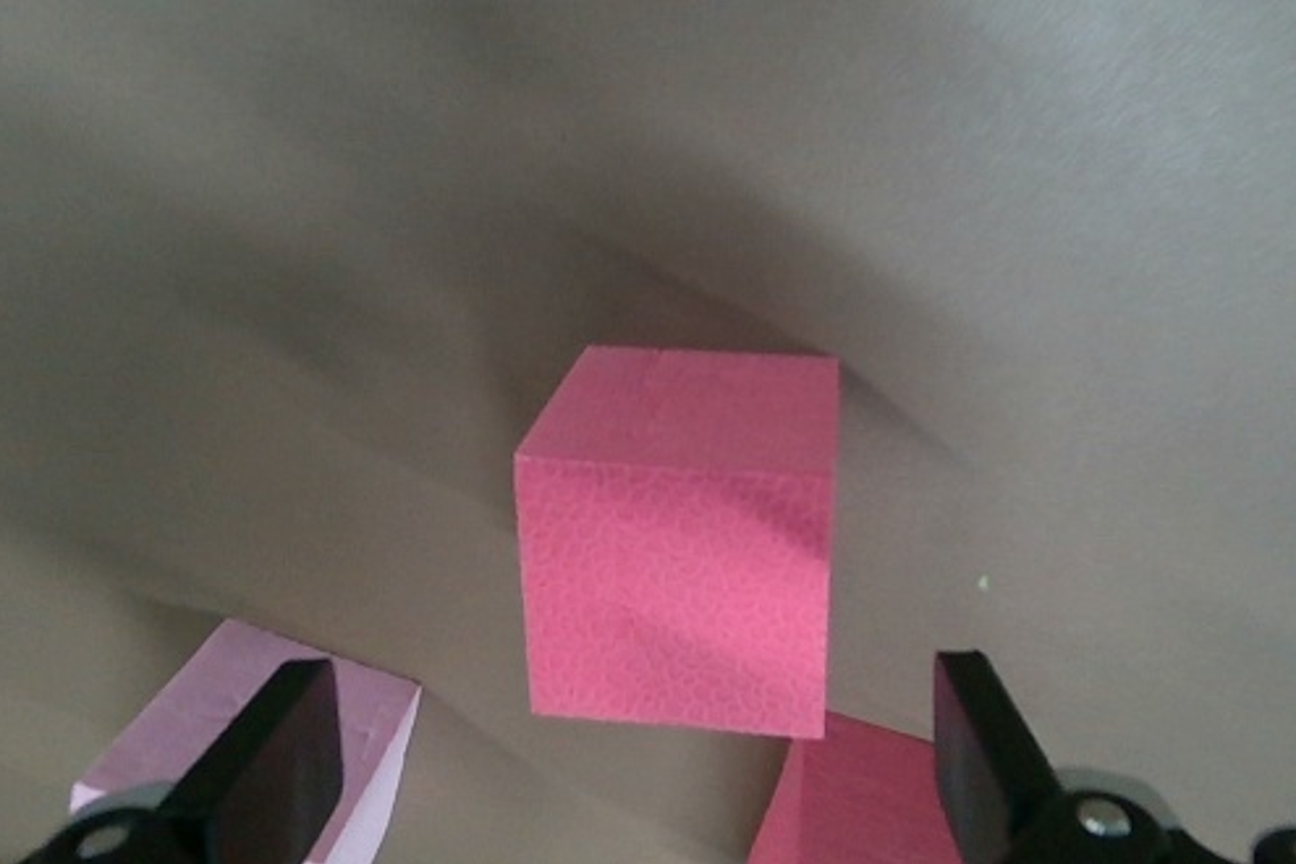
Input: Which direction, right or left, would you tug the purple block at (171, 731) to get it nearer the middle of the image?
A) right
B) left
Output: A
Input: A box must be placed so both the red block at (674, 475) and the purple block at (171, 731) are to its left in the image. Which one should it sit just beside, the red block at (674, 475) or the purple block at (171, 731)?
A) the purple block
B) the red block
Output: B
